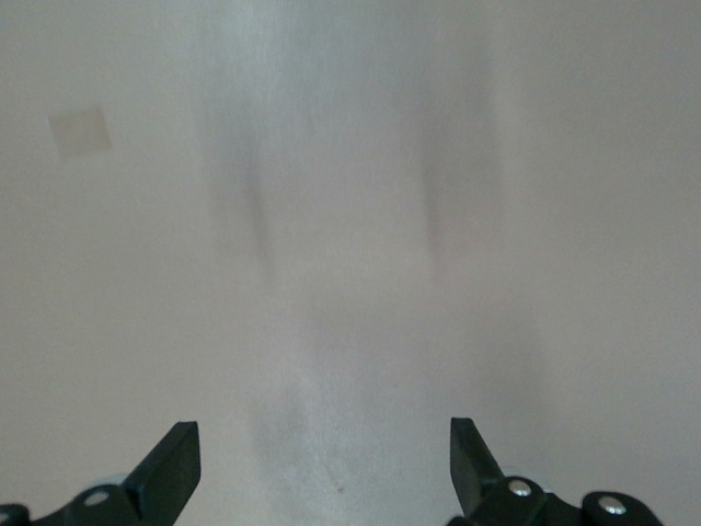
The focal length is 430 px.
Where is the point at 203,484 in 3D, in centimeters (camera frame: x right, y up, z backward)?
(-9.1, -13.1, -25.5)

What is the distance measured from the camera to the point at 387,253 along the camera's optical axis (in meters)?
0.238

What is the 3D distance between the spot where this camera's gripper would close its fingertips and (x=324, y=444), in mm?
98

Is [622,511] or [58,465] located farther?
[58,465]

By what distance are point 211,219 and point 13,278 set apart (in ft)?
0.387

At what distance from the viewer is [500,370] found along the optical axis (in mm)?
248

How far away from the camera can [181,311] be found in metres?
0.241

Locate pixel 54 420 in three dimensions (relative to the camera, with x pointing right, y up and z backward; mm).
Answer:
(-177, -90, -248)

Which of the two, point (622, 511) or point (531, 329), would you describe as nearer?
point (622, 511)

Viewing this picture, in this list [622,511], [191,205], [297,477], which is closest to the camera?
[622,511]

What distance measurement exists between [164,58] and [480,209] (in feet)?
0.619

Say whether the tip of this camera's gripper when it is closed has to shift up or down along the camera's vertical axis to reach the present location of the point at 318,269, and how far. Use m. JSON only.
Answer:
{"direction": "up", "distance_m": 0.062}

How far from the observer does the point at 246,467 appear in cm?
25.3

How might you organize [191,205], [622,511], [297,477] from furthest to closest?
[297,477] > [191,205] > [622,511]

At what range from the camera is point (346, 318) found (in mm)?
243

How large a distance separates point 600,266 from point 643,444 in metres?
0.113

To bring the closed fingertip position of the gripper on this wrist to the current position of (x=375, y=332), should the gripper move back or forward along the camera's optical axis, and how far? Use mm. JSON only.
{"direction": "forward", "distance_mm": 80}

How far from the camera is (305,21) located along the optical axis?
0.222 m

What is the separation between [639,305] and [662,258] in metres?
0.030

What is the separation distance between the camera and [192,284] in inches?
9.42

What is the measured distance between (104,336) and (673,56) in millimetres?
351

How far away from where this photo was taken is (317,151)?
0.230m

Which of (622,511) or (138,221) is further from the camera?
(138,221)

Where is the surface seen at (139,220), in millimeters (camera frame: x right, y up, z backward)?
(-119, 26, -234)

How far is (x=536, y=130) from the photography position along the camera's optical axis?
0.759 ft

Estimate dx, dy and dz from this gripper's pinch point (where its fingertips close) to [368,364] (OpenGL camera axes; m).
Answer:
(0.019, 0.006, -0.082)

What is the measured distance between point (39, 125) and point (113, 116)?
0.131ft
